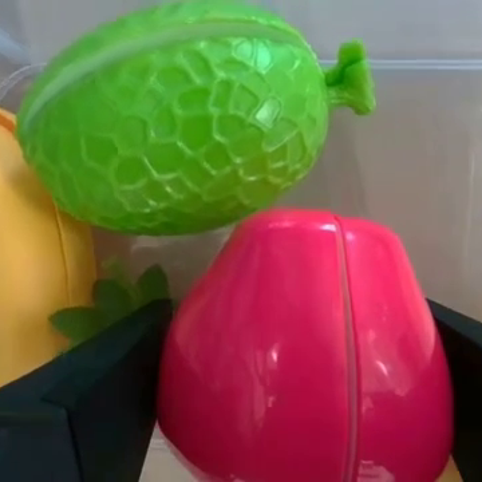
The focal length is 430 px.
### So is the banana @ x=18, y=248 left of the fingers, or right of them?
Left

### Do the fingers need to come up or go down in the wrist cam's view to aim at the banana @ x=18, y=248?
Up

